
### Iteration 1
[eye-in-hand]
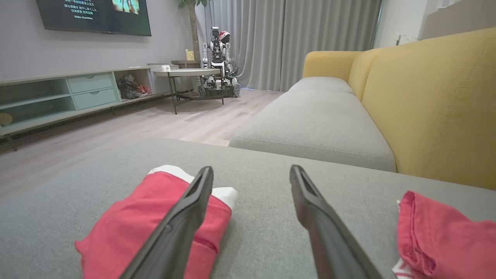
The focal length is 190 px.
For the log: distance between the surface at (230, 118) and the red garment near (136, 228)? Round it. 1.9 m
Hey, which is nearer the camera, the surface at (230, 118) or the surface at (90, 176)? The surface at (90, 176)
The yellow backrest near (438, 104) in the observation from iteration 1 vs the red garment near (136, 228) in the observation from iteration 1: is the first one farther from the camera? Yes
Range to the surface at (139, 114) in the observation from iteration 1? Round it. 2.2 m

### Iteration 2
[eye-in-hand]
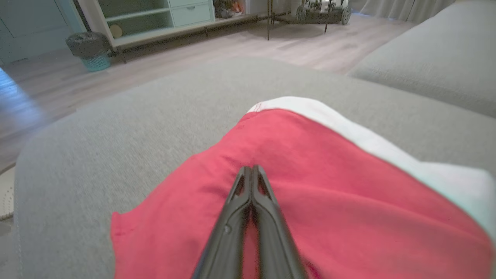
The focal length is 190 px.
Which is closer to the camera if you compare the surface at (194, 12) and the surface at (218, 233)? The surface at (218, 233)
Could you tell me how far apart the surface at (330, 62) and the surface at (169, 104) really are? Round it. 1.5 m
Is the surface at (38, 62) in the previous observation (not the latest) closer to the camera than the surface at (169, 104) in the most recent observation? No

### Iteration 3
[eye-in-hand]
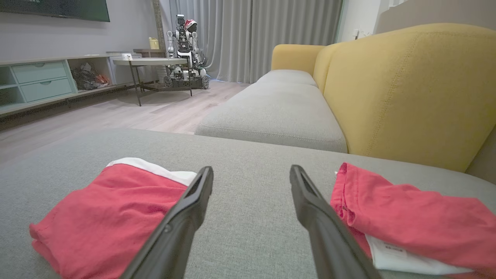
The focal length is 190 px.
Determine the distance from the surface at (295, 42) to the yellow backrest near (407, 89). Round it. 3.4 m

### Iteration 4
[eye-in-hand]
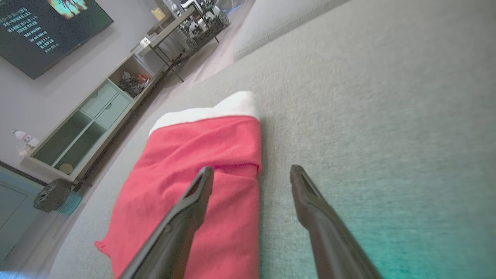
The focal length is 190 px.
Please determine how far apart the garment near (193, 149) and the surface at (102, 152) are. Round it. 2.4 m
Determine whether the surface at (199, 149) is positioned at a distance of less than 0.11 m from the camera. No

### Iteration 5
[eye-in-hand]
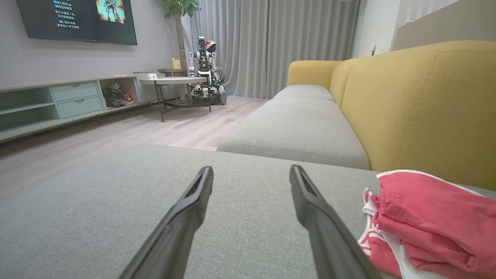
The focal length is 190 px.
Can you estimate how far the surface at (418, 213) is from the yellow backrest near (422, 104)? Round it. 0.4 m
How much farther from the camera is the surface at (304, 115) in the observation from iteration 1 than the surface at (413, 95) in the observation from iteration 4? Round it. 0.7 m
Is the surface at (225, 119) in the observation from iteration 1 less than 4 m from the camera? Yes
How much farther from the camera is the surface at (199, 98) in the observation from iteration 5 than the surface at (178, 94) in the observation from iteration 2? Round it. 2.7 m
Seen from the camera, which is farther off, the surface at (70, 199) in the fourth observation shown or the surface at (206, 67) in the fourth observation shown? The surface at (206, 67) in the fourth observation shown
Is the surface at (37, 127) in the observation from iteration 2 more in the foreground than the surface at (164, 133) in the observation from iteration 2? No
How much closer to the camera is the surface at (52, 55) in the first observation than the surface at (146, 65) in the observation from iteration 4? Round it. 0.6 m
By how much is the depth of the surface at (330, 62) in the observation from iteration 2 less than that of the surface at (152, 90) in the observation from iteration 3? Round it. 1.3 m
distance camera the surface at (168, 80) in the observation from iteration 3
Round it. 2.9 m
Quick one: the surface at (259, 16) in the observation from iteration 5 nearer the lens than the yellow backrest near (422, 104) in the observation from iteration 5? No
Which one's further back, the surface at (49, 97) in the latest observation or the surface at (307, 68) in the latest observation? The surface at (307, 68) in the latest observation
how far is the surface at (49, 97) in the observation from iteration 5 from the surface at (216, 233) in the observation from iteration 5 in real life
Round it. 2.2 m
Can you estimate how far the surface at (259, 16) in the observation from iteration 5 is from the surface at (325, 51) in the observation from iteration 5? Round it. 1.3 m
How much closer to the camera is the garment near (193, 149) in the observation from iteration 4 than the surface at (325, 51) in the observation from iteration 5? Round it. 3.1 m
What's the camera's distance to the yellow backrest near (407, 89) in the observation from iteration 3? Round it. 0.5 m
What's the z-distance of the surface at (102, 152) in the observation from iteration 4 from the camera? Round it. 2.1 m
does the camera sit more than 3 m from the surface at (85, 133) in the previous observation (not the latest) No
